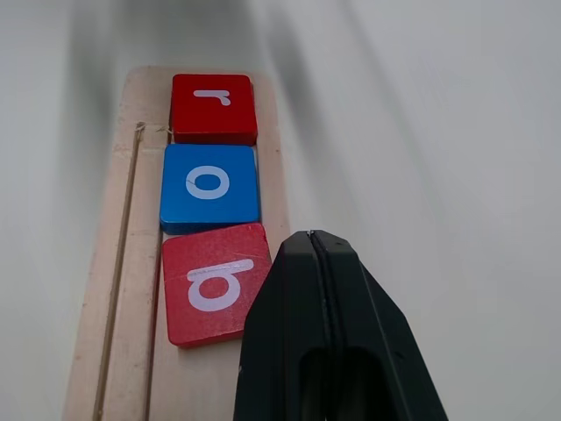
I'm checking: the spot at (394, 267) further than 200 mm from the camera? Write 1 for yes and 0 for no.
0

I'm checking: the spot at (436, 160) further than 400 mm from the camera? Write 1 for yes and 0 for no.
0

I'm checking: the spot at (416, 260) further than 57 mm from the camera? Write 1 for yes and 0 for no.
1

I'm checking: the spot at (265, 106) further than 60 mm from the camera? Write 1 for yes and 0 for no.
1

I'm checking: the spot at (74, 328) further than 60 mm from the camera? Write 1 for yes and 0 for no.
1

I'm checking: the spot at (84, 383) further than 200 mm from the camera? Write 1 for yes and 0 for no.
0

